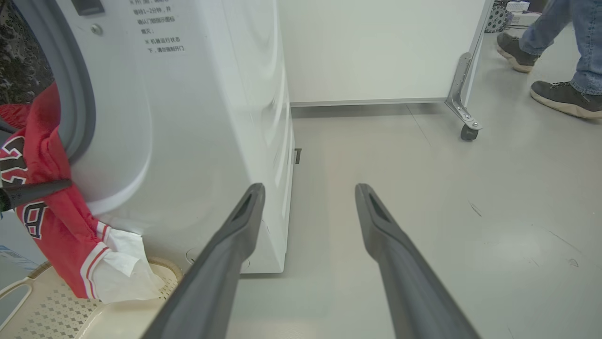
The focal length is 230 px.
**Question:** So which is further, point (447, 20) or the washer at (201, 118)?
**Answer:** Point (447, 20)

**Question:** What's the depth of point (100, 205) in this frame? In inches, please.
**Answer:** 12.3 inches

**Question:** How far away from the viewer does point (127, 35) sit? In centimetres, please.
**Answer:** 17.1 centimetres

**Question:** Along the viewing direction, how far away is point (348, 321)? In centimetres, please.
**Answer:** 39.3 centimetres

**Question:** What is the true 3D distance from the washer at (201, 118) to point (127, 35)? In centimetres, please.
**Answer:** 8.0 centimetres

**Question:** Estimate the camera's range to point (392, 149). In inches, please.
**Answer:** 29.1 inches

